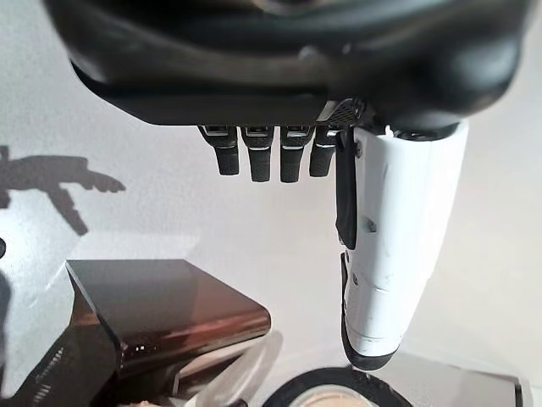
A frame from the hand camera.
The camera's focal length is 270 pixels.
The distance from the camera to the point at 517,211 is 1.2m.
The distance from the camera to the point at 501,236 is 1.2m.
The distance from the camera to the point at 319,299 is 1.2m.
